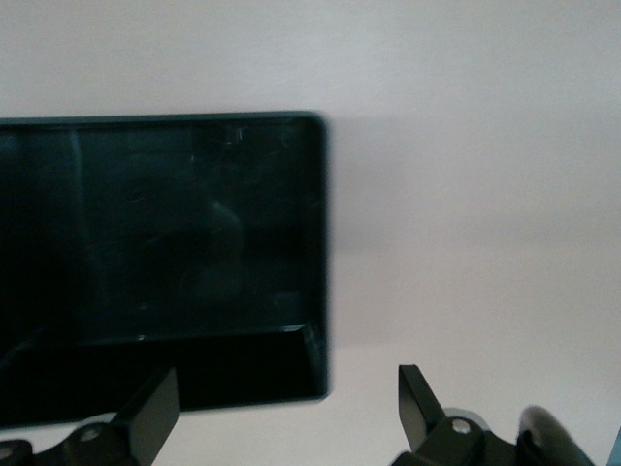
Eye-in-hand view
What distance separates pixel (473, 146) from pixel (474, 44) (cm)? The distance is about 9.4 cm.
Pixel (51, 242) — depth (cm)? Roughly 35.5 cm from the viewpoint.
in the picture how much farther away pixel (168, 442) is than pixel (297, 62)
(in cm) 11.6 cm.
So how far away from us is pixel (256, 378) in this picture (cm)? About 35.7 cm from the camera.
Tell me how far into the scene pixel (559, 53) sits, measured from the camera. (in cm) That's 36.0 cm.
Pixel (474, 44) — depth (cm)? Depth: 34.7 cm.
